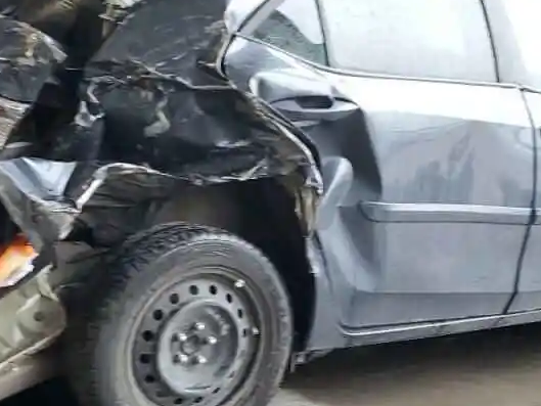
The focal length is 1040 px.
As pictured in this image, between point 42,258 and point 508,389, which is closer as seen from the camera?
point 42,258

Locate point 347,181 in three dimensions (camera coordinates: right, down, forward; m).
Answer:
(0.24, -0.07, 3.22)

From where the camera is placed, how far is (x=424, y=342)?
4.39 meters

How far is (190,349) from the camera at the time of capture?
9.96ft

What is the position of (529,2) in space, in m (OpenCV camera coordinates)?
(0.93, -0.72, 3.77)

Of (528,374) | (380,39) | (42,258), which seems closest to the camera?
(42,258)

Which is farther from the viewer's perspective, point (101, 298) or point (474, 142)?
point (474, 142)

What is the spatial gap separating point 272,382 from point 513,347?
1574 mm

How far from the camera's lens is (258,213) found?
325cm

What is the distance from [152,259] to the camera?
288cm

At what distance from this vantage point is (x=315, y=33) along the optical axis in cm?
323

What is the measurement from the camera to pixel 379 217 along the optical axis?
3.31m

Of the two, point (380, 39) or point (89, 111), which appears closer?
point (89, 111)

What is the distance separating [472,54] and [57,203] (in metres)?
1.61

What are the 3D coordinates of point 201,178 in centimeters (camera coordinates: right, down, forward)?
(-19, -7, 295)

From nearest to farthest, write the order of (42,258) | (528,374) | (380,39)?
(42,258), (380,39), (528,374)

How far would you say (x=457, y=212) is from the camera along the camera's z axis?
3473mm

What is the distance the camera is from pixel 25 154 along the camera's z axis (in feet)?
9.06

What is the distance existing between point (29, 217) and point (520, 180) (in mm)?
1773

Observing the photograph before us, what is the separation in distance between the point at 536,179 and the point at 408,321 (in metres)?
0.67

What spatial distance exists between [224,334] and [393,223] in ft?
2.19

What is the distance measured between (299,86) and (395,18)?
20.8 inches

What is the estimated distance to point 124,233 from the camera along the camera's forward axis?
302 centimetres
